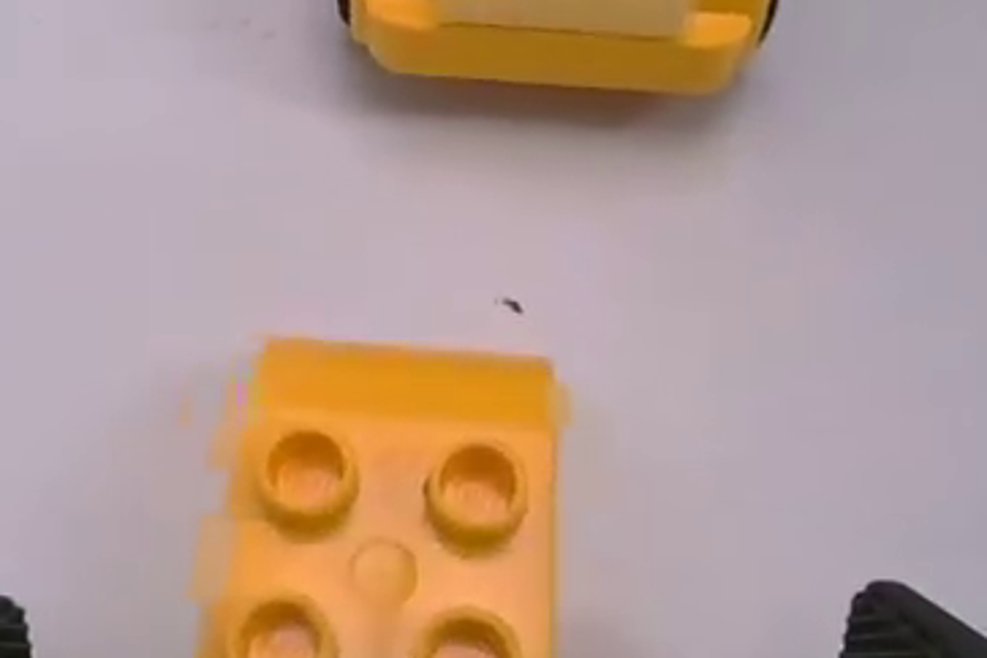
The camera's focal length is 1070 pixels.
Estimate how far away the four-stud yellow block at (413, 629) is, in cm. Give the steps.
True size ≈ 3.0 cm
Endpoints: (205, 620), (555, 636)
Size in the image = √((555 − 205)² + (636 − 620)²) = 350 px
Depth = focal length × true size ÷ size in the image = 1070 × 3.0 ÷ 350 = 9.2 cm
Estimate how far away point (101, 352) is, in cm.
13.3
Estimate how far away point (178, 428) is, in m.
0.13
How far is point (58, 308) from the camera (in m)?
0.14
